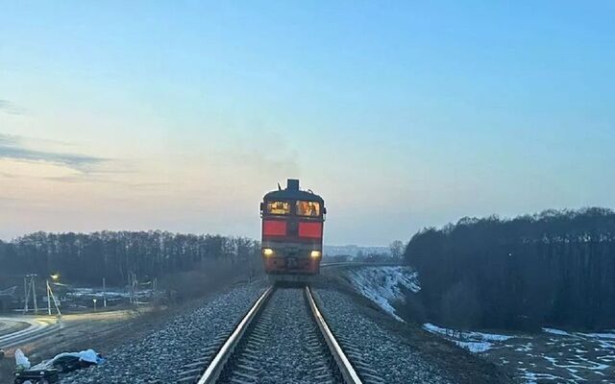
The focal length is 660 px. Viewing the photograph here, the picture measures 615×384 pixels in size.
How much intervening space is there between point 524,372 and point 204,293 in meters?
18.3

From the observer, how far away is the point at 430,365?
10570 millimetres

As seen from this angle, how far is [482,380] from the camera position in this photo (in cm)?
998

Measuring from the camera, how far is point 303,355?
10.2 m

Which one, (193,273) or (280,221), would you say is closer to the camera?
(280,221)

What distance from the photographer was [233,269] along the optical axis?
189 feet

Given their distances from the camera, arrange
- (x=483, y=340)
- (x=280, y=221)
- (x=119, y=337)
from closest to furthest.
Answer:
(x=119, y=337) → (x=280, y=221) → (x=483, y=340)

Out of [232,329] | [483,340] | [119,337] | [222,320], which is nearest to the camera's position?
[232,329]

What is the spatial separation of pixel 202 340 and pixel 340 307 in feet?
28.1

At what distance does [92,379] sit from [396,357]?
4770mm

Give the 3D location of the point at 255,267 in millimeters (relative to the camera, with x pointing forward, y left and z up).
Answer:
(49062, 3886, -5597)

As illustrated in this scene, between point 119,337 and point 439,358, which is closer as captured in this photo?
point 439,358

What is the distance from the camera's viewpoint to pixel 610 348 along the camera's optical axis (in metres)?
54.9

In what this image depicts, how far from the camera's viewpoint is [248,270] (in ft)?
163

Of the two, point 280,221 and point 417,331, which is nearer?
point 417,331

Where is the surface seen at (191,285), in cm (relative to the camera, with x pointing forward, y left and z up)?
(4978, 872, -705)

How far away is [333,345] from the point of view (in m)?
10.2

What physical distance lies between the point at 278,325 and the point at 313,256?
12269 mm

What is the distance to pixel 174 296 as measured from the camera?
4309 cm

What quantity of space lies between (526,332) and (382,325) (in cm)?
5872

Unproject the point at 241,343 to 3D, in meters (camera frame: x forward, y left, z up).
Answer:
(10.90, 1.08, -2.49)

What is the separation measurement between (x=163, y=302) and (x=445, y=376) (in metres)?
32.4

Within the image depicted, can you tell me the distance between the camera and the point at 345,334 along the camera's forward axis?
510 inches
